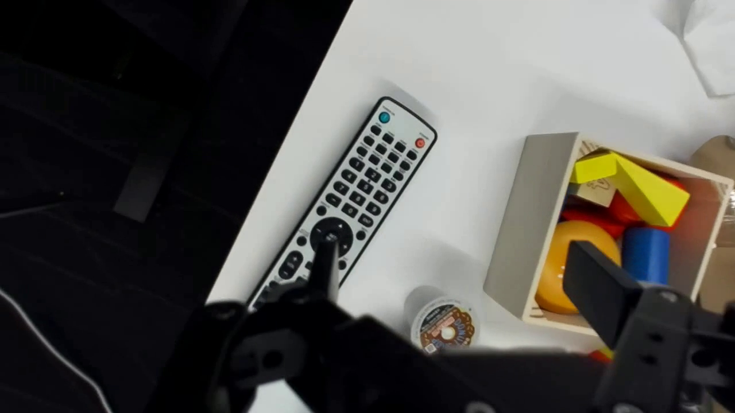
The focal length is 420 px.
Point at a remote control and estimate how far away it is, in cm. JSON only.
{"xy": [394, 141], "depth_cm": 30.2}
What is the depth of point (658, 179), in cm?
28.9
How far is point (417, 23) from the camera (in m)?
0.314
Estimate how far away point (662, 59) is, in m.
0.359
